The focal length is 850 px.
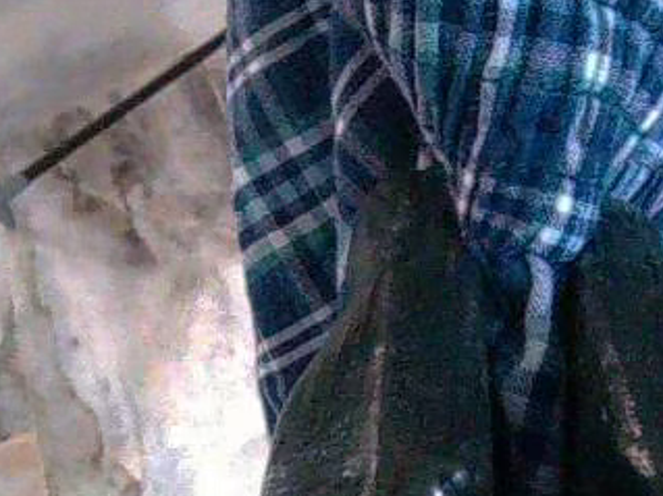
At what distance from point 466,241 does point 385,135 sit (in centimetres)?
2.3

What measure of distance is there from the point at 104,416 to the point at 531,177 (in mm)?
894

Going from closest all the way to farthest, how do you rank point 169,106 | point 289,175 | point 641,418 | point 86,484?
point 641,418 → point 289,175 → point 86,484 → point 169,106

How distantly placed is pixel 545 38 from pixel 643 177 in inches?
0.94

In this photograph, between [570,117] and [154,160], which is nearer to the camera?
[570,117]

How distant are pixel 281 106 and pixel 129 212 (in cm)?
94.5

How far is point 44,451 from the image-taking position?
902 mm

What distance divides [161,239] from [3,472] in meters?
0.286

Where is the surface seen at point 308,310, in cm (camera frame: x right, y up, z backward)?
(-0.3, -0.9, -12.5)

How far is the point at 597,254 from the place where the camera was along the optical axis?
6.9 cm

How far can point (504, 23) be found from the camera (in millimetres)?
65

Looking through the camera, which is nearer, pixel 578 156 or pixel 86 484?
pixel 578 156

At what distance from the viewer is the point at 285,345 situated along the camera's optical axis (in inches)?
5.03

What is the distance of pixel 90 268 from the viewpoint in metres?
1.009

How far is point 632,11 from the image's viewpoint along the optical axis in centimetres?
6.6

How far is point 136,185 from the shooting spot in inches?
41.81

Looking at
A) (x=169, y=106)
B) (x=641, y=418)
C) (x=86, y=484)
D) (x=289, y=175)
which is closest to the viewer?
(x=641, y=418)

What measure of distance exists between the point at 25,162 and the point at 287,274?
105.7 cm

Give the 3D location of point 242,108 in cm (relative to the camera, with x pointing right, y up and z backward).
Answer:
(-1.3, 2.1, -12.9)

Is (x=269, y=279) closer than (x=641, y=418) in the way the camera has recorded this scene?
No

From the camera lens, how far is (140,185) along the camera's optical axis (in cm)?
106.1

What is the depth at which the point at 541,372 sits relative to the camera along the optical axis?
6.9 cm

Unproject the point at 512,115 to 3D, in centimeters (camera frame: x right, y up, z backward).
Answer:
(1.5, 1.1, -6.7)
